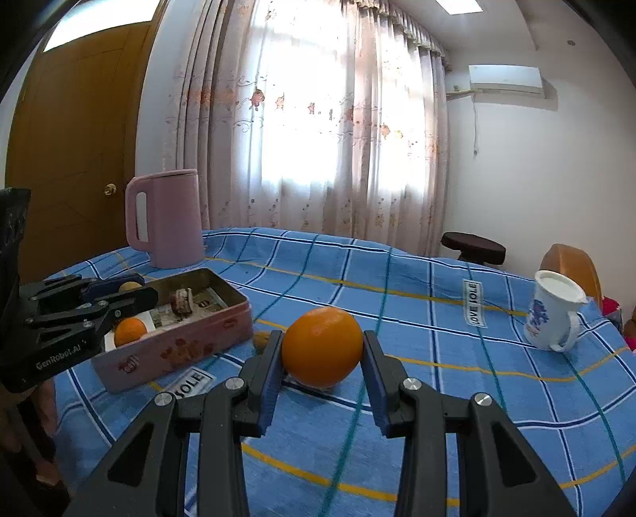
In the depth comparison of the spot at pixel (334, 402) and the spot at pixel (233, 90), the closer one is the spot at pixel (334, 402).
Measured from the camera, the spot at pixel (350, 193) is 1.444m away.
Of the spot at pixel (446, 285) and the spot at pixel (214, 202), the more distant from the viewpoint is the spot at pixel (214, 202).
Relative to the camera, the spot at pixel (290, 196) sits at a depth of 1.318m.
